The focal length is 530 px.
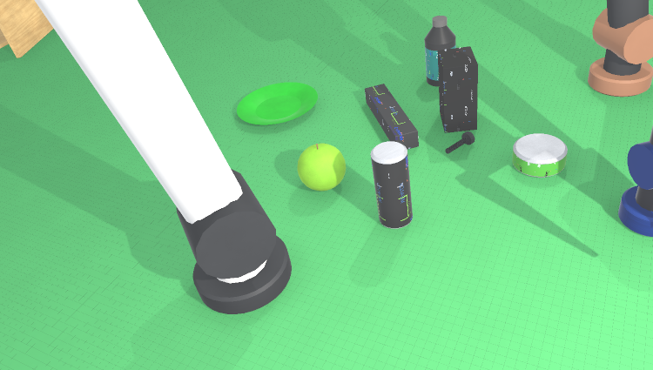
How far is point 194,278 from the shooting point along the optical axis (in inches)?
30.18

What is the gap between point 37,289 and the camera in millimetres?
851

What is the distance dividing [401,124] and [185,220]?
18.14 inches

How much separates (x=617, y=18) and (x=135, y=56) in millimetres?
839

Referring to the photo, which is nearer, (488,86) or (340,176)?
(340,176)

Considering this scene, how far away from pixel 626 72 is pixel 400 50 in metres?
0.512

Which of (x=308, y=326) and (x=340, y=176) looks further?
(x=340, y=176)

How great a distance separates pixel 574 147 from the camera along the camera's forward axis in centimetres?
91.1

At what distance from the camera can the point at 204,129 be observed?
0.623 meters

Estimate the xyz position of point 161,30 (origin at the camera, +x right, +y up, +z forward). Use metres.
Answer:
(-0.518, 0.484, 1.686)

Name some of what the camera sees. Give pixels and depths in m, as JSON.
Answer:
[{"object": "plate", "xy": [277, 103], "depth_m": 1.193}, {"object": "can", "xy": [392, 184], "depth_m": 0.766}, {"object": "bottle", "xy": [435, 43], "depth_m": 1.087}]

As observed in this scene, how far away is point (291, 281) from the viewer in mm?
776

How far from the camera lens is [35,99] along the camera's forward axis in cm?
142.2

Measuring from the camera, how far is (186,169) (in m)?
0.615

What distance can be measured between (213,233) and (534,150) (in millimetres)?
536

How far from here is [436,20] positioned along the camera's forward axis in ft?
3.532

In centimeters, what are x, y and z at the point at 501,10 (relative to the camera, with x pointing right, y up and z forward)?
(46.9, 46.8, 140.9)

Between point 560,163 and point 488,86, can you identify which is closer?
point 560,163
